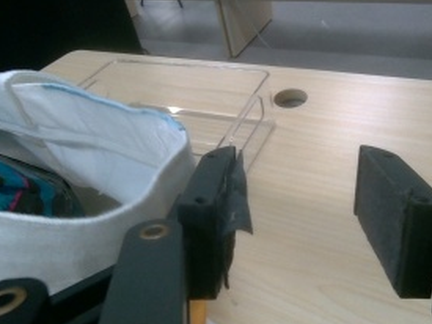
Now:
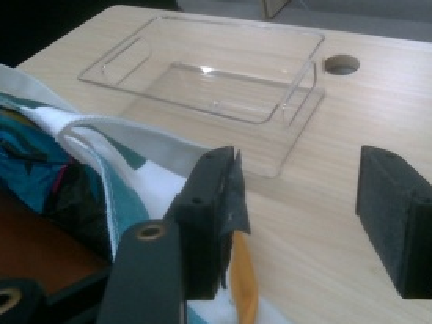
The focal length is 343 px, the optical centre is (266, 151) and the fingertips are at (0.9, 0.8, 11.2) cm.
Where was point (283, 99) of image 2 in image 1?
[230, 132]
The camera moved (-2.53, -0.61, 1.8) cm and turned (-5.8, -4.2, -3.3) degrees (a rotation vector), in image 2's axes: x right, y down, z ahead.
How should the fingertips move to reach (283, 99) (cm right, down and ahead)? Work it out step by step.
Match in image 1: (230, 132)
Lens distortion: small
Without the rotation = (230, 132) rotated by (5.8, 4.2, 3.3) degrees = (257, 96)
Parallax in x = 257 − 283 = -26 px
Pixels from centre = 257 − 266 = -9 px
Depth = (focal length × move right − pixels from centre × move ahead) / parallax = (343 × (-2.53) − (-9) × 1.8) / (-26) = (-867.79 − (-16.2)) / (-26) = -851.59 / (-26) = 32.8 cm
Right of the camera = (x − centre x) × depth / focal length = (283 − 266) × 32.8 / 343 = 1.6 cm
Down from the camera = (y − centre y) × depth / focal length = (99 − 151) × 32.8 / 343 = -5.0 cm
Offset = (right, down, depth) − fingertips = (1.6, -5.0, 32.8) − (0.9, 0.8, 11.2) = (0.7, -5.8, 21.6) cm
Between the fingers? no
